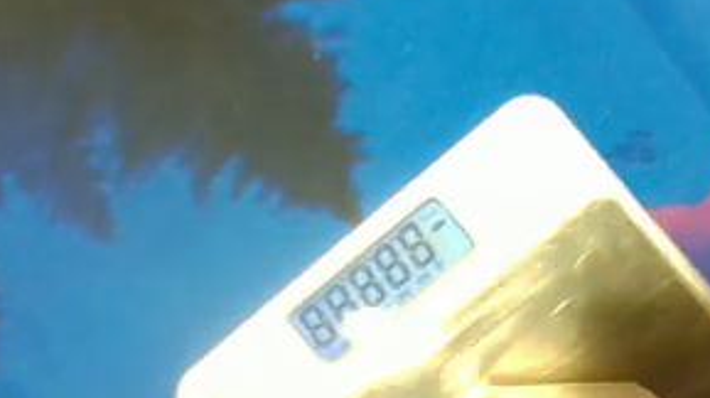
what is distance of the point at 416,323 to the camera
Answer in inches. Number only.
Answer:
9.6
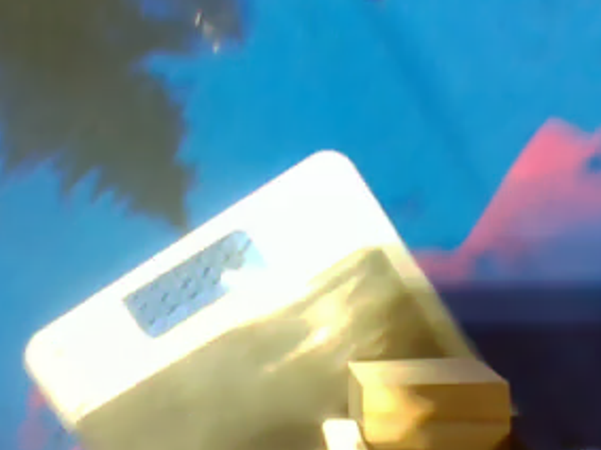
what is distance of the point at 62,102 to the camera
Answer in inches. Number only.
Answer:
10.8
